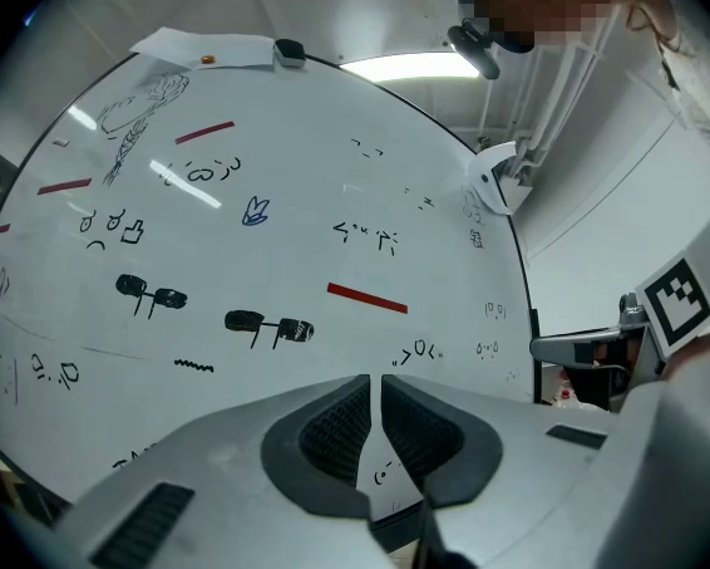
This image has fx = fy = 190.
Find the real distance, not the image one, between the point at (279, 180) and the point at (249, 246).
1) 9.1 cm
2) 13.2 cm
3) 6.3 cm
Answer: 1) 9.1 cm
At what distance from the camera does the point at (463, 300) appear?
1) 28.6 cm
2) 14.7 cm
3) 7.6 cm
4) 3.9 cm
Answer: 1) 28.6 cm
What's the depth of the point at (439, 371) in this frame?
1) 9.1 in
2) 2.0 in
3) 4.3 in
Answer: 1) 9.1 in
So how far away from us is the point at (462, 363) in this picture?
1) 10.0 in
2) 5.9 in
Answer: 1) 10.0 in
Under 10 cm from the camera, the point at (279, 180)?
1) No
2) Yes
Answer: 1) No
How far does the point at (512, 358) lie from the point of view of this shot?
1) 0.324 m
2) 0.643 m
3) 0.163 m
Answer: 1) 0.324 m
